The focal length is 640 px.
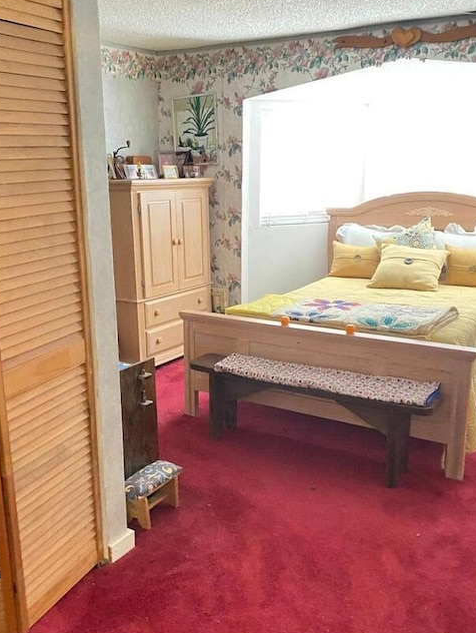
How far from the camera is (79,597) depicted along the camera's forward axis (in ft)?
6.91

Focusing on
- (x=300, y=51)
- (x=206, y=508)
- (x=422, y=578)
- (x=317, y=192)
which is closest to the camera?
(x=422, y=578)

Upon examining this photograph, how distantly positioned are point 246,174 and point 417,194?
132cm

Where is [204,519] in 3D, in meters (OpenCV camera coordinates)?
(-0.14, 0.84, 2.60)

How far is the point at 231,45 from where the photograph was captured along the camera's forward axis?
476cm

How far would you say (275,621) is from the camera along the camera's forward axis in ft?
6.60

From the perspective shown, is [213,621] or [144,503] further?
[144,503]

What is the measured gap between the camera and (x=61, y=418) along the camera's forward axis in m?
2.06

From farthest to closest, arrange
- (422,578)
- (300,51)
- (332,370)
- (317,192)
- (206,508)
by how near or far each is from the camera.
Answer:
(317,192) > (300,51) > (332,370) > (206,508) > (422,578)

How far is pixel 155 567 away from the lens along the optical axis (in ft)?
7.48

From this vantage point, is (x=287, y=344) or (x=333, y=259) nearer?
(x=287, y=344)

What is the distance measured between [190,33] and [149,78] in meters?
0.81

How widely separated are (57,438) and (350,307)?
217 centimetres

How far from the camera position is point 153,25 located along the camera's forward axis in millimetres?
4041

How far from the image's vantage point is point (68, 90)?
1.96m

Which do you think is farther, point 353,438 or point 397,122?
point 397,122

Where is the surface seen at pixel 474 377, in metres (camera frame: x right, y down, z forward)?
(1.16, 0.30, 3.14)

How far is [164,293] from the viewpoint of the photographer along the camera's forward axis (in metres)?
4.58

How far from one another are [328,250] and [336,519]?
3.12 metres

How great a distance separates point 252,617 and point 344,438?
1.51 meters

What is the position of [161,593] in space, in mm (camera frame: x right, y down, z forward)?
(-263, 953, 2139)

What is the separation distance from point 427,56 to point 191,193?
5.98 ft

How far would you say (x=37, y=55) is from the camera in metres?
1.85
